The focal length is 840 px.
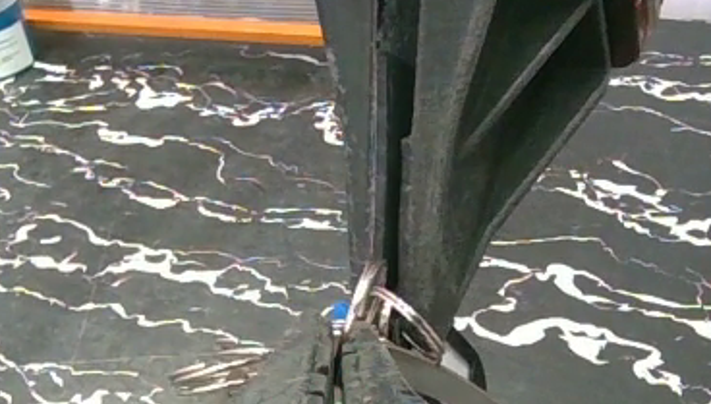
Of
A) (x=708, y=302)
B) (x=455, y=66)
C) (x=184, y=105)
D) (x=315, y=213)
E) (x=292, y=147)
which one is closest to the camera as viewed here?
(x=455, y=66)

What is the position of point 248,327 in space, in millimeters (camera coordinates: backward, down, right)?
(-407, 62, -52)

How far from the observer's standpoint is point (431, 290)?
15.2 centimetres

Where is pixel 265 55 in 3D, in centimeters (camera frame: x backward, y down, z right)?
(-65.5, -11.3, -7.0)

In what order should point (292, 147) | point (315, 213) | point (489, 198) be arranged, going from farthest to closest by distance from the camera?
1. point (292, 147)
2. point (315, 213)
3. point (489, 198)

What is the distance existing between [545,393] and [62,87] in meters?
0.438

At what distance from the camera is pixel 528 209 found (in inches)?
18.60

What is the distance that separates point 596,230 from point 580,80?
28.6 centimetres

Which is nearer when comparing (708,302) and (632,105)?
(708,302)

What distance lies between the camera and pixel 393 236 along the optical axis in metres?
0.154

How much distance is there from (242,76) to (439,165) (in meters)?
0.496

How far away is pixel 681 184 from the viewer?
483mm

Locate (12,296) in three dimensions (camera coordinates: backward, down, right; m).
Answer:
(-0.436, 0.050, -0.181)

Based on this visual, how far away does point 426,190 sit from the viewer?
150mm

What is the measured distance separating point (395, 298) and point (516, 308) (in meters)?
0.268

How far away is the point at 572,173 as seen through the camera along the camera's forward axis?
0.499 meters

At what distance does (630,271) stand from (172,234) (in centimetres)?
24.8

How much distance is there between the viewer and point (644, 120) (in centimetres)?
54.2

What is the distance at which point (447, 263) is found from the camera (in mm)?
156

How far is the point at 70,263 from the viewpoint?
456 mm

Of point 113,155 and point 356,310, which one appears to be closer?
point 356,310

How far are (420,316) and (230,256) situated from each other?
0.311 m

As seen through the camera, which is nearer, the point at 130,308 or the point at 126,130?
the point at 130,308
